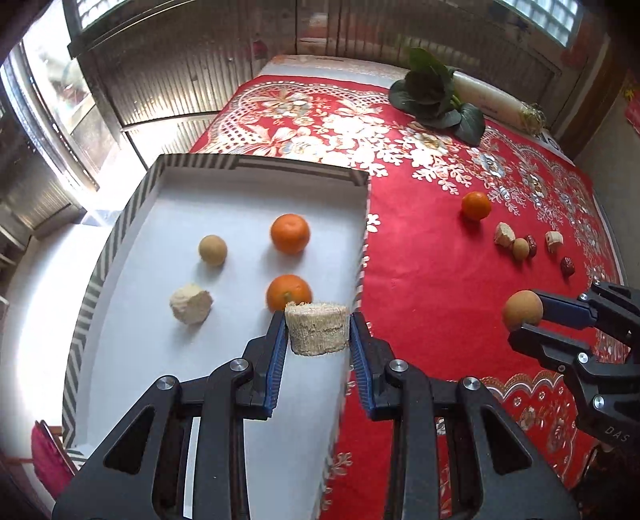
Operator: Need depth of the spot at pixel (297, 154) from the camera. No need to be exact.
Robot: 10 inches.
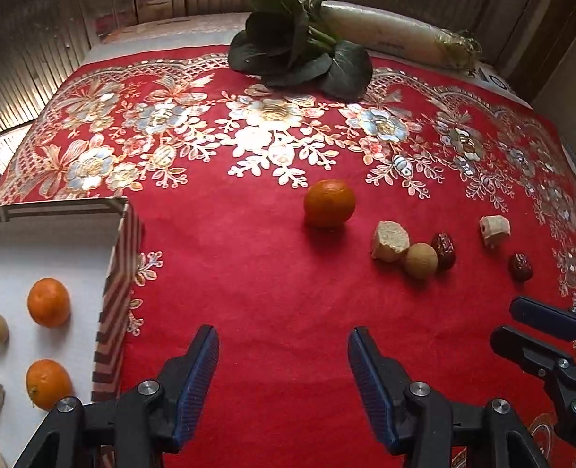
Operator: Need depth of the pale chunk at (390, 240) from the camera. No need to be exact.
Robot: 7 inches.
